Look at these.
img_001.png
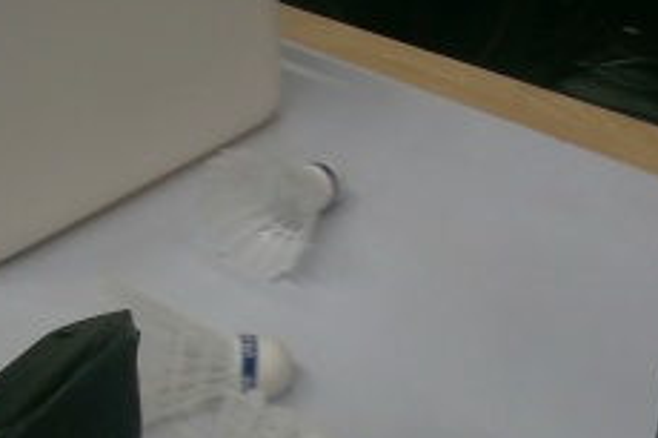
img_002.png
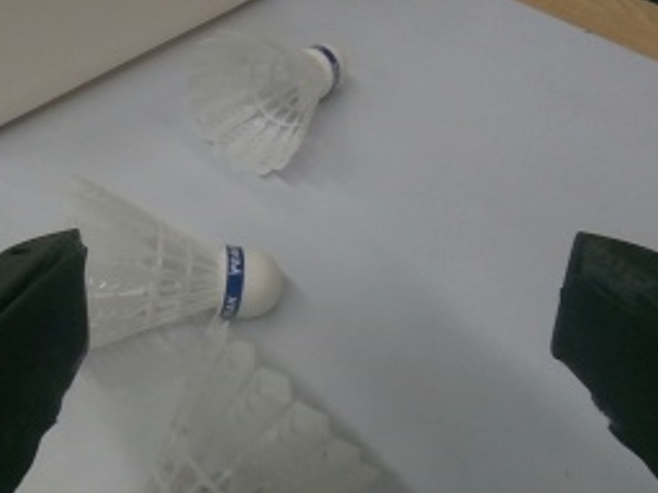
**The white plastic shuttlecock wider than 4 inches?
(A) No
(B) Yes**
A

